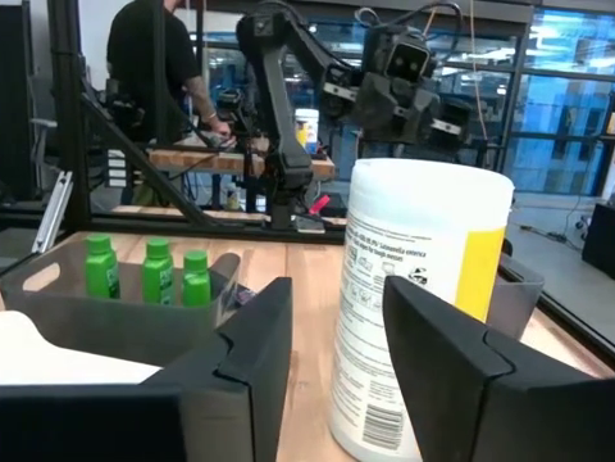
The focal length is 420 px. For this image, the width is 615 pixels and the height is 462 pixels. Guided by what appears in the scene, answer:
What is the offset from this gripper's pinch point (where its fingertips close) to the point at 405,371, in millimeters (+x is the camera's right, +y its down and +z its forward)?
(11, 13, -17)

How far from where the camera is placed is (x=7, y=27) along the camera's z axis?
3350 mm

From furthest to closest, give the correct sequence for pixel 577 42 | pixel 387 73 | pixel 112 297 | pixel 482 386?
1. pixel 577 42
2. pixel 387 73
3. pixel 112 297
4. pixel 482 386

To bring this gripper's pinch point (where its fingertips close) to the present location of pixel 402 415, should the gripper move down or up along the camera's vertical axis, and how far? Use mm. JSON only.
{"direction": "down", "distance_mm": 107}

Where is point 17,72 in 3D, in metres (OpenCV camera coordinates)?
(-2.413, -1.316, 3.421)

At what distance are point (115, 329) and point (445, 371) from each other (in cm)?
33.6

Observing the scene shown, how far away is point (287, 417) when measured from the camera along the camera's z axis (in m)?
0.35

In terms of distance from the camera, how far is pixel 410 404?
0.295 ft

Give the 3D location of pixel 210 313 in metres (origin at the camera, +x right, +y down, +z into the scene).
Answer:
(-0.081, 0.069, 0.350)

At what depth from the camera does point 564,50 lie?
4.22 m

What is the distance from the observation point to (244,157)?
174.1 cm

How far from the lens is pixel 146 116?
75.47 inches

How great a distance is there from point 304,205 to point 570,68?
4.67m

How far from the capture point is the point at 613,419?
0.04 meters

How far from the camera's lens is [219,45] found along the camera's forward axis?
469.3cm

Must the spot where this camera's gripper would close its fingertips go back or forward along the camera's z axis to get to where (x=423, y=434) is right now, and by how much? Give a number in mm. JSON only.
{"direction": "back", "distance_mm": 26}

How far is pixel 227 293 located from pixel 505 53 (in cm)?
481.1

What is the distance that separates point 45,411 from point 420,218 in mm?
229

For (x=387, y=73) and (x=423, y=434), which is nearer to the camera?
(x=423, y=434)

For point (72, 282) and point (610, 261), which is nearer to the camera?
point (72, 282)

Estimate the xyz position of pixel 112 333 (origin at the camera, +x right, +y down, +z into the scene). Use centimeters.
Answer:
(-16.4, 8.6, 35.0)

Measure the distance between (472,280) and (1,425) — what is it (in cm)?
25.3

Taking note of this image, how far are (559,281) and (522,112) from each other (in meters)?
2.29

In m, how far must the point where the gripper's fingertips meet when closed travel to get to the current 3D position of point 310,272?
0.54

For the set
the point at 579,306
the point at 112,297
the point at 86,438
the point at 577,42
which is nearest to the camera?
the point at 86,438

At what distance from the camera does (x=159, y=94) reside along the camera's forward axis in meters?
1.85

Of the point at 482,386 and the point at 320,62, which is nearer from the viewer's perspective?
the point at 482,386
